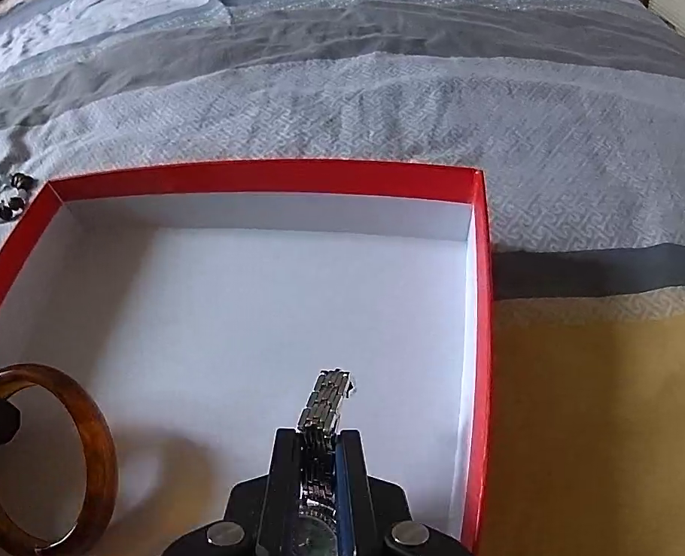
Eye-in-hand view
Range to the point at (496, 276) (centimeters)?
17.9
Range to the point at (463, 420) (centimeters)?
14.2
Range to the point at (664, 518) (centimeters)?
11.1
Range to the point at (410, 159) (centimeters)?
22.5
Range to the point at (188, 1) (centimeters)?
50.3
